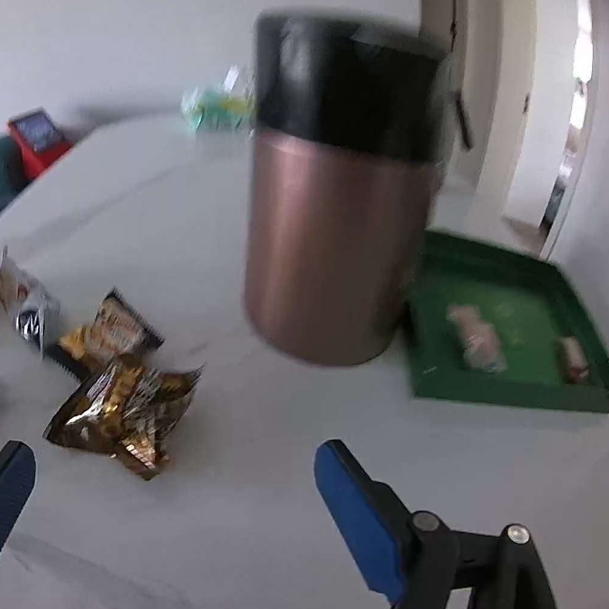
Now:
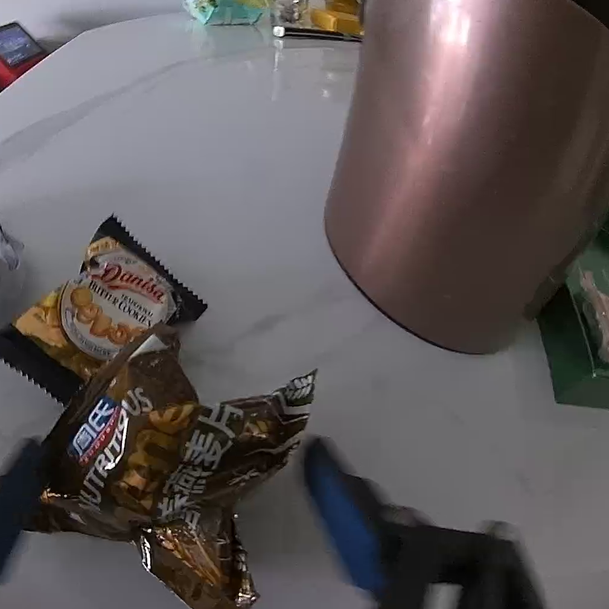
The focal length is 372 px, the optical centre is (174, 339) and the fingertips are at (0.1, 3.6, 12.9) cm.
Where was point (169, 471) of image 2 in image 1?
[130, 395]
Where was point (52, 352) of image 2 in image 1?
[77, 357]
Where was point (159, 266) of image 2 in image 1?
[137, 317]
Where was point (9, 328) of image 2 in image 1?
[54, 345]
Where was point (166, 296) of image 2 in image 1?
[139, 331]
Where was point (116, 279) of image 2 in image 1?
[114, 322]
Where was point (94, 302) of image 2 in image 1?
[102, 332]
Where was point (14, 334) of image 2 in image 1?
[58, 348]
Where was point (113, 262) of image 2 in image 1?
[113, 313]
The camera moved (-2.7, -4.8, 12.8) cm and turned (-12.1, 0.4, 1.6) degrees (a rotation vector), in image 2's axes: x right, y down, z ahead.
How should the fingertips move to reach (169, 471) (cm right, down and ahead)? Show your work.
Match in image 1: (130, 395)
Lens distortion: small
With the camera's turn undone = (130, 395) rotated by (12.1, -0.4, -1.6) degrees = (128, 317)
Disparity in y = 317 - 471 = -154 px
Pixels from centre = 317 - 339 = -22 px
Depth = (focal length * move down - pixels from centre * move ahead) / disparity = (372 * (-4.8) - (-22) * 12.8) / (-154) = (-1785.6 - (-281.6)) / (-154) = -1504 / (-154) = 9.8 cm
Right of the camera ≈ -0.2 cm
Down from the camera ≈ 3.7 cm
Offset = (right, down, depth) - fingertips = (-0.2, 3.7, 9.8) - (0.1, 3.6, 12.9) = (-0.3, 0.1, -3.1) cm
Between the fingers? maybe
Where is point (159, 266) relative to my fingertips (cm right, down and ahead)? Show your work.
Match in image 1: (137, 317)
Lens distortion: small
With the camera's turn undone = (137, 317) rotated by (12.1, -0.4, -1.6) degrees = (131, 237)
Disparity in y = 237 - 266 = -29 px
Pixels from centre = 237 - 339 = -102 px
Depth = (focal length * move down - pixels from centre * move ahead) / disparity = (372 * (-4.8) - (-102) * 12.8) / (-29) = (-1785.6 - (-1305.6)) / (-29) = -480 / (-29) = 16.6 cm
Right of the camera = (x - centre x) * depth / focal length = (159 - 174) * 16.6 / 372 = -0.7 cm
Down from the camera = (y - centre y) * depth / focal length = (266 - 339) * 16.6 / 372 = -3.3 cm
Offset = (right, down, depth) - fingertips = (-0.7, -3.3, 16.6) - (0.1, 3.6, 12.9) = (-0.8, -6.9, 3.7) cm
Between the fingers? no
